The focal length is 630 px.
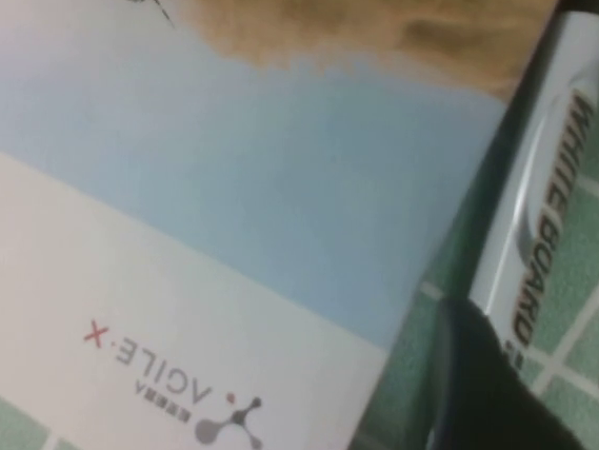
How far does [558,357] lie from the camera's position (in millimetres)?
157

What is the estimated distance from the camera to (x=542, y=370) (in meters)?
0.158

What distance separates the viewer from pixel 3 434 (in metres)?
0.171

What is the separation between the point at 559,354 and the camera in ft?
0.515

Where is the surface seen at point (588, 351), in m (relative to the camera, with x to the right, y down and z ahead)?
(0.070, 0.031, 0.156)

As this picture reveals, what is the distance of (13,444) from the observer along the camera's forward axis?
0.559 ft

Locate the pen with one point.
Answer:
[548,194]

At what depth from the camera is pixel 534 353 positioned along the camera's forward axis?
15.8cm

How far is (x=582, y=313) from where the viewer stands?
0.156 metres

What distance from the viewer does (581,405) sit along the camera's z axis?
0.513ft
